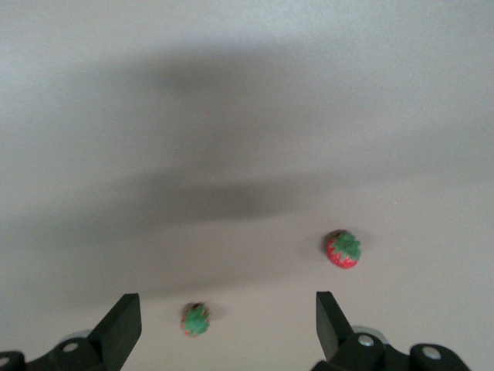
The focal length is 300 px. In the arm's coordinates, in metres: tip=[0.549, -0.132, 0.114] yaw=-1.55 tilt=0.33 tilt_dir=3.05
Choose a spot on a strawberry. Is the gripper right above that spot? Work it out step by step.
Strawberry: at (343, 251)
Where the gripper would land: (241, 191)
Error right in the image ≈ 0.099 m
Error up in the image ≈ -0.056 m
Image right, in the arm's axes = (cos(yaw), sin(yaw)) = (cos(-1.55), sin(-1.55)) = (0.021, -1.000)
Image up, in the arm's axes = (-sin(yaw), cos(yaw)) = (1.000, 0.021)
Move = error right × image right + error up × image up = 0.099 × (0.021, -1.000) + (-0.056) × (1.000, 0.021) = (-0.054, -0.100) m
Target = tip + move = (0.549, -0.132) + (-0.054, -0.100) = (0.495, -0.232) m
Length of the move = √((-0.054)² + (-0.100)²) = 0.114 m
Lined up (within 0.02 m)? 0.114 ≥ 0.02, so no
